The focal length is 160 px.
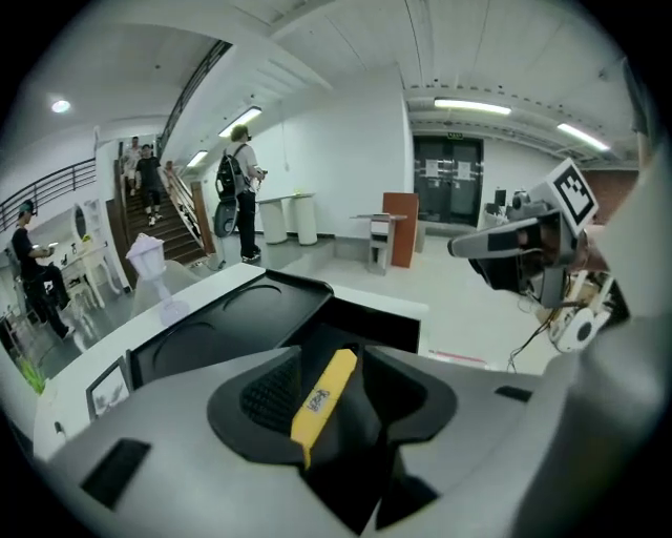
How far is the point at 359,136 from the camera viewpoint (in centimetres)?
183.7

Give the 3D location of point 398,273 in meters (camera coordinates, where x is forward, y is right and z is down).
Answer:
(2.166, 0.891, 0.076)

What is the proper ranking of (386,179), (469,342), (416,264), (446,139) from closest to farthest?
1. (469,342)
2. (386,179)
3. (416,264)
4. (446,139)

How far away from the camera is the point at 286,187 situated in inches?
106.30

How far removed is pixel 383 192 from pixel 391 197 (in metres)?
0.15

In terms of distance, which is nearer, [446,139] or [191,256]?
[191,256]

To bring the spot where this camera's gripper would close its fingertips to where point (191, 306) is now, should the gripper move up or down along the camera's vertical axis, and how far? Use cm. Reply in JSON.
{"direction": "down", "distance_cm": 3.9}

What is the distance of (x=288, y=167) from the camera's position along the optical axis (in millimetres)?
2516

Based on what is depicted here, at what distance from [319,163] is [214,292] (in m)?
2.57

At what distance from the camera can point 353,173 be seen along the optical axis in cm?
212.0

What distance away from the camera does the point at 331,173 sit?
225.7cm

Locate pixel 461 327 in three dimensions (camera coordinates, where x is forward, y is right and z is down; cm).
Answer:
(124.0, 120.9, 56.9)

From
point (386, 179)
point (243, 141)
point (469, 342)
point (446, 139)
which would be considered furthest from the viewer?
point (446, 139)

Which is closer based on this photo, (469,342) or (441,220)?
(469,342)

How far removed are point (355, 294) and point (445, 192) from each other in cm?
490.9

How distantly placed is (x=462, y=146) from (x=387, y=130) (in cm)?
319.3

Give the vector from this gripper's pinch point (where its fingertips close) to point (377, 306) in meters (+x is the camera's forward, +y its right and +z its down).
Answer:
(0.180, 0.071, 0.019)

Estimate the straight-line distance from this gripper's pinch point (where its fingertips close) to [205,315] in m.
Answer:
0.19

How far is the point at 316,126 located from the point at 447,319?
3.16 metres

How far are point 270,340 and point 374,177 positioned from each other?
94.42 inches

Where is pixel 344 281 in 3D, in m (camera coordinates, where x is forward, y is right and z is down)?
(2.069, 0.119, 0.167)

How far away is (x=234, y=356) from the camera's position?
0.403ft

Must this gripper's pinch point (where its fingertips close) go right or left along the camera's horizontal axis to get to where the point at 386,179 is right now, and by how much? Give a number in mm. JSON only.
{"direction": "right", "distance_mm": 695}

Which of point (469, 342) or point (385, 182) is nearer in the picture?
point (469, 342)

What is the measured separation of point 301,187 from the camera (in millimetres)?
2570

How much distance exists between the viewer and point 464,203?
11.430 feet

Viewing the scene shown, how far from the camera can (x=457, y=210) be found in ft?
12.01
